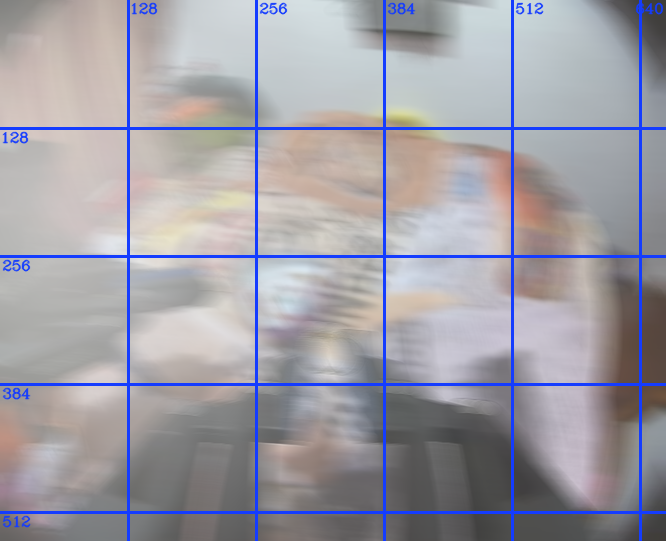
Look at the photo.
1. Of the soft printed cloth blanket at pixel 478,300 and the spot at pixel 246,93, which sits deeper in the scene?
the spot at pixel 246,93
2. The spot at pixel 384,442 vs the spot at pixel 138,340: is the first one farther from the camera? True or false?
false
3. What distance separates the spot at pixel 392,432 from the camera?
approx. 6.6 centimeters
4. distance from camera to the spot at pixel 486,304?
approx. 22.5 centimeters
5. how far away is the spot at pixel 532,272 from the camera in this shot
approx. 29.6 centimeters
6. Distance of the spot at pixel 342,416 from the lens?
approx. 15.7 centimeters
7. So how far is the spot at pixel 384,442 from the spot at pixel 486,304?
approx. 21.7 centimeters
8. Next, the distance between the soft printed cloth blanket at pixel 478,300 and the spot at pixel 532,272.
approx. 17.9 centimeters
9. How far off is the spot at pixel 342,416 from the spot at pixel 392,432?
approx. 10.4 centimeters
